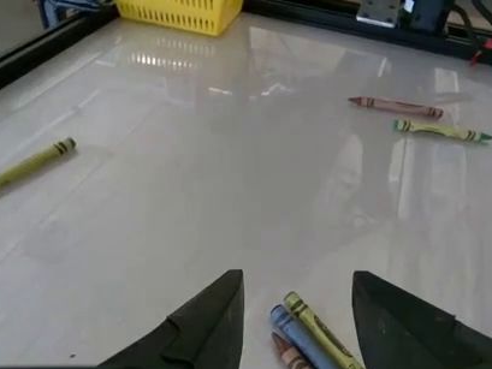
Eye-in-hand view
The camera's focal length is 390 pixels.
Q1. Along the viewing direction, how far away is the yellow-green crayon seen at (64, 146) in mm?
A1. 292 mm

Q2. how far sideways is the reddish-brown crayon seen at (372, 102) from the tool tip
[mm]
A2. 94 mm right

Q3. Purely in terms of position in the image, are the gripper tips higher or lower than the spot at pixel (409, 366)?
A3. Higher

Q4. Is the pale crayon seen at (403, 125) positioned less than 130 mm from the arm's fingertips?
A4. No

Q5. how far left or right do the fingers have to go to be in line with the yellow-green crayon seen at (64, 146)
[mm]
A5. 162 mm left

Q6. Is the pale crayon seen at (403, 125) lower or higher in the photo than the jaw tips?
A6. Higher

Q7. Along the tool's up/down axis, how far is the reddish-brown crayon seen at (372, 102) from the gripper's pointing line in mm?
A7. 34 mm up

